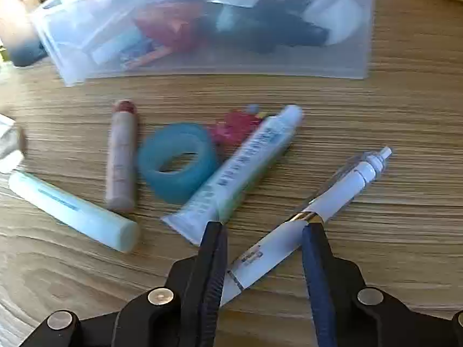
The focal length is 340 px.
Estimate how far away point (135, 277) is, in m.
0.132
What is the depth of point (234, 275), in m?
0.118
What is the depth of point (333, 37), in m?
0.186
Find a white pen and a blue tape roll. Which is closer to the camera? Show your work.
White pen: pixel (266, 255), depth ≈ 12.2 cm
Blue tape roll: pixel (175, 186), depth ≈ 15.1 cm
Depths: 12.2 < 15.1
Answer: white pen
